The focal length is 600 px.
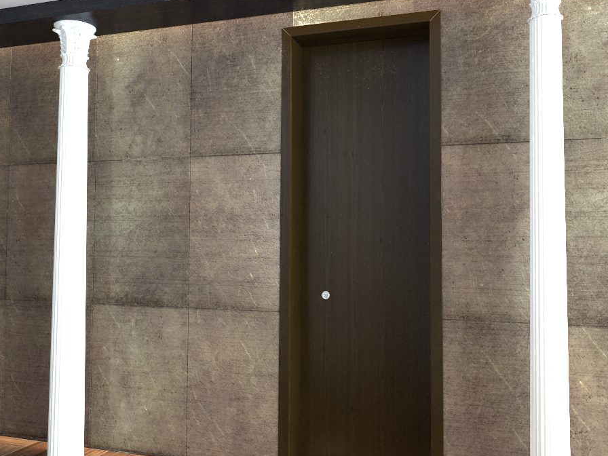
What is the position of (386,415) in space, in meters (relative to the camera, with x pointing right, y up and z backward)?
(0.52, -1.17, -3.80)

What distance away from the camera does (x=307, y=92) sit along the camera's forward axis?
4.02m

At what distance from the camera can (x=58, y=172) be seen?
395 cm

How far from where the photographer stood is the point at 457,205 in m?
3.48

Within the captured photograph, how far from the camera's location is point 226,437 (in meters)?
3.86

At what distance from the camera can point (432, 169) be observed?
3521 millimetres

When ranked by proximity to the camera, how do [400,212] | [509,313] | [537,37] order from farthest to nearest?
[400,212], [509,313], [537,37]

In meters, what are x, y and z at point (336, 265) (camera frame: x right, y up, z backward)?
(0.21, -0.24, -3.92)

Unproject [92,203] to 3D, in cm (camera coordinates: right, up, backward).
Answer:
(-150, 18, -422)

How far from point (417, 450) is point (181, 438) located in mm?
1521

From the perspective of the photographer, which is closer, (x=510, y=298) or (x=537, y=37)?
(x=537, y=37)

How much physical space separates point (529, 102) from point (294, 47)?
1.48 m

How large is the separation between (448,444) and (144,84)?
3.01 m

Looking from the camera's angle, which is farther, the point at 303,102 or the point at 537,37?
the point at 303,102

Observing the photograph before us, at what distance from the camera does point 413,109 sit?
3.80 meters

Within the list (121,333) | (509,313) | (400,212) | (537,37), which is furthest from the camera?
(121,333)

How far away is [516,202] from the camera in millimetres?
3384

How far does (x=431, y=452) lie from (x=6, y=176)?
11.6 ft

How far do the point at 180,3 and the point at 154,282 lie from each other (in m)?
1.81

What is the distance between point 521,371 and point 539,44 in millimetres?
1746

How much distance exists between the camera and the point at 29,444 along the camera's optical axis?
13.9 ft

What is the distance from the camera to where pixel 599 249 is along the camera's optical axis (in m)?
3.25
